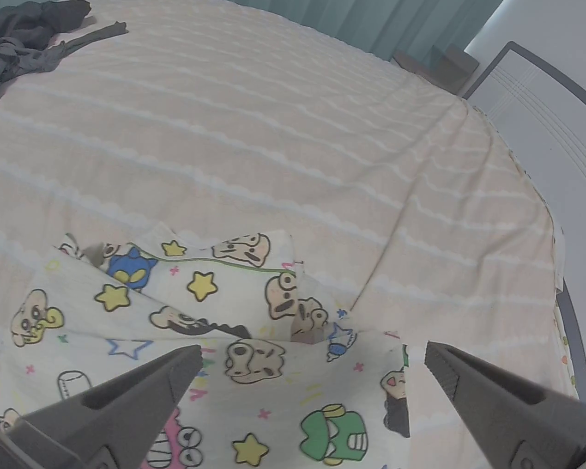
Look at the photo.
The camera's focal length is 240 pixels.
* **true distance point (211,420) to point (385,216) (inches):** 12.1
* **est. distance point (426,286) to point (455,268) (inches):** 3.2
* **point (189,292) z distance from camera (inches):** 6.8
